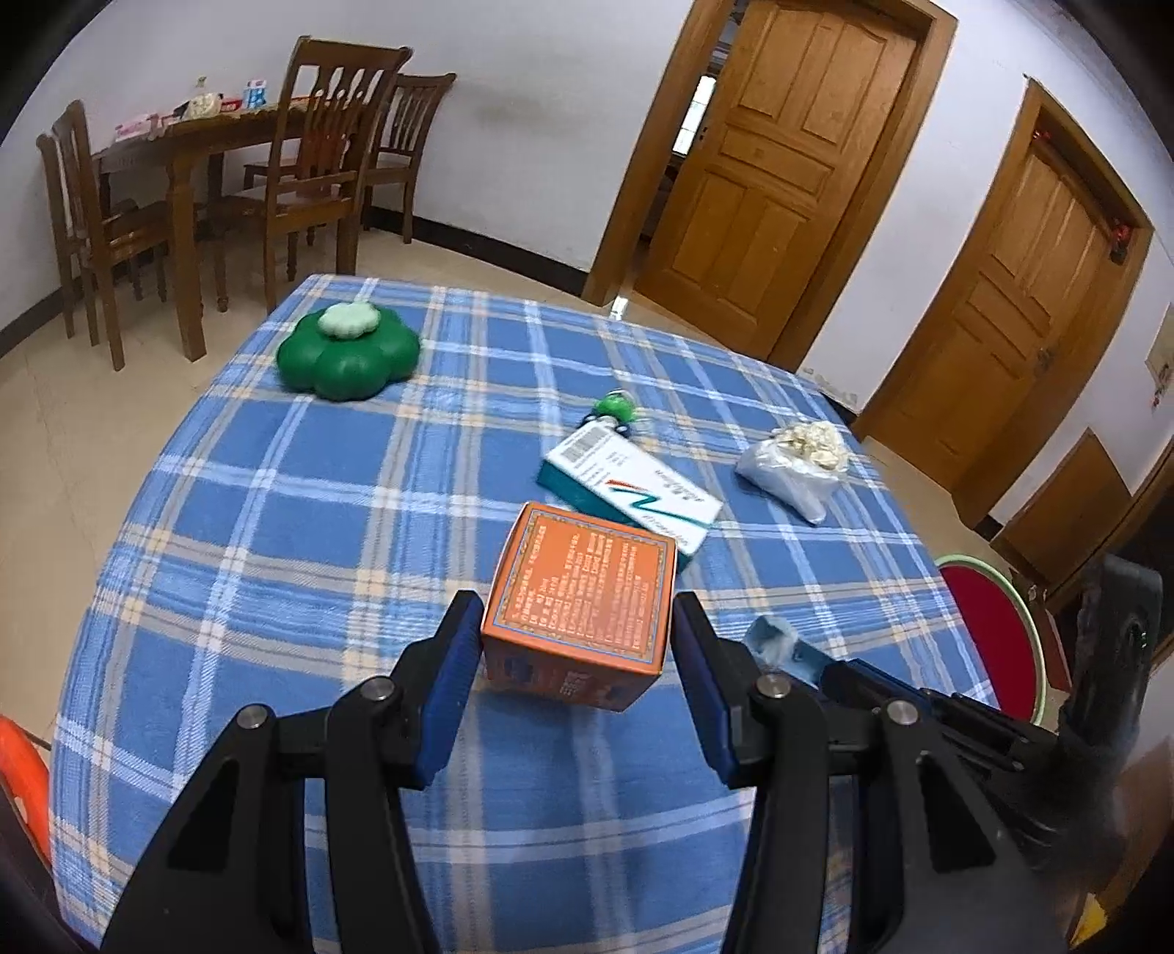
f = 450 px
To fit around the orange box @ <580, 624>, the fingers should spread 2 in.
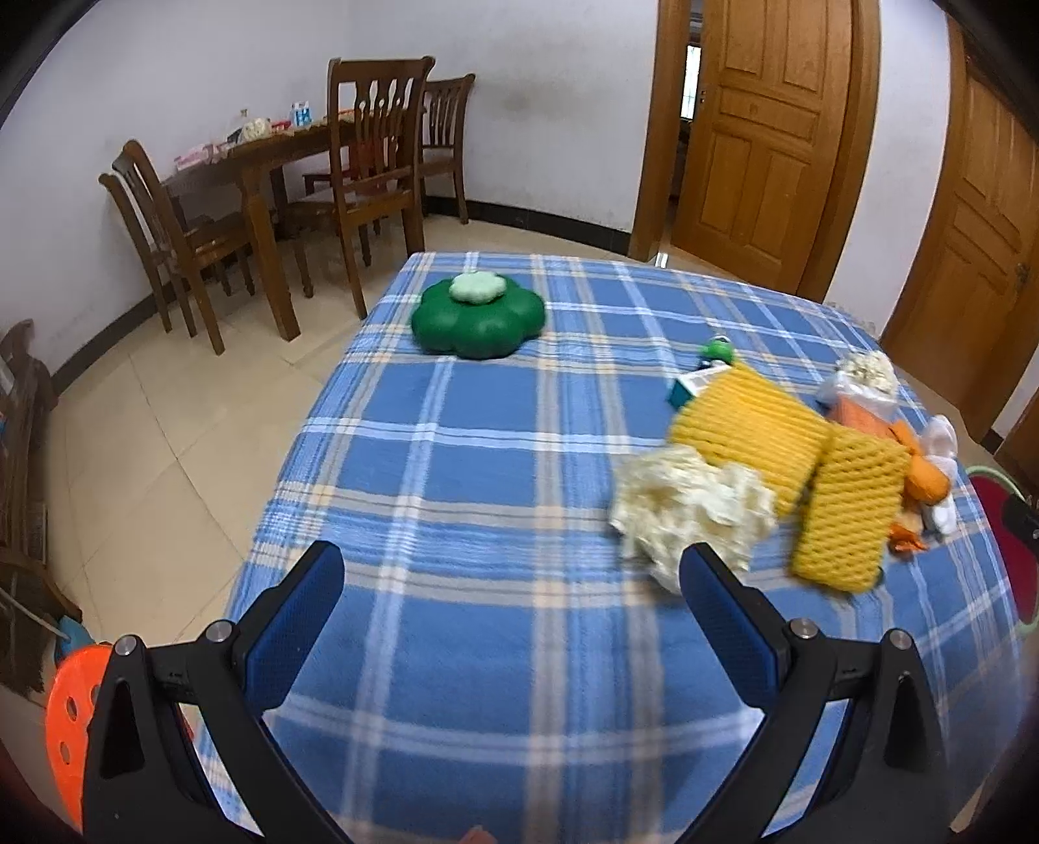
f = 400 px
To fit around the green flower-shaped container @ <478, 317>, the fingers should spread 4 in.
